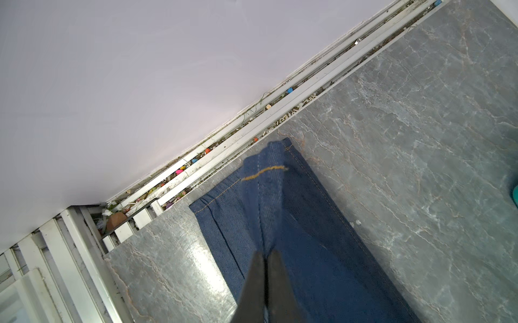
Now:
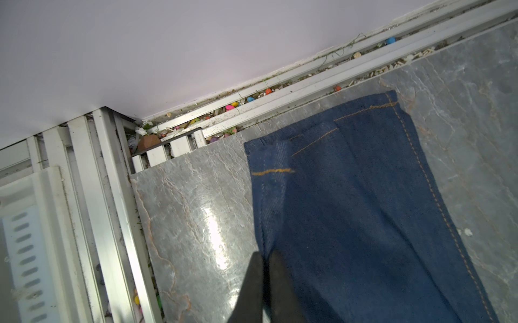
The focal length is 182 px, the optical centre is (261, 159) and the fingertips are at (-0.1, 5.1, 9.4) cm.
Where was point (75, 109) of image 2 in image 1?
[44, 216]
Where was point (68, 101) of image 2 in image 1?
[36, 210]
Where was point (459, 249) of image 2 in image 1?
[353, 237]
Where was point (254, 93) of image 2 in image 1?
[196, 155]
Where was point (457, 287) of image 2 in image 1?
[358, 263]
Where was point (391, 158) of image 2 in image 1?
[297, 186]
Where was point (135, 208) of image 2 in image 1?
[113, 281]
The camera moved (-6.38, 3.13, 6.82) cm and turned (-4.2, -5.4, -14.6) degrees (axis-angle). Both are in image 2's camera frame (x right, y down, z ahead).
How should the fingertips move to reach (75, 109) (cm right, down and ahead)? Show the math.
In image 1: (44, 216)
Lens distortion: small, but non-square pixels can throw off triangulation
Depth by eye: about 19.4 cm
Right of the camera: about -19.9 cm
Down from the camera: about -4.9 cm
Offset = (right, down, depth) - fingertips = (-19.9, -4.9, 19.4) - (-0.1, 5.1, 9.4) = (-19.8, -10.0, 10.0) cm
Would the fingertips close on that exact spot? no
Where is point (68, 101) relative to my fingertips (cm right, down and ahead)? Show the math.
In image 1: (36, 210)
Lens distortion: small, but non-square pixels can throw off triangulation
Depth by eye: about 18.1 cm
Right of the camera: about -19.2 cm
Down from the camera: about -5.4 cm
Offset = (right, down, depth) - fingertips = (-19.2, -5.4, 18.1) - (-0.1, 5.1, 9.4) = (-19.1, -10.5, 8.7) cm
Would the fingertips close on that exact spot? no
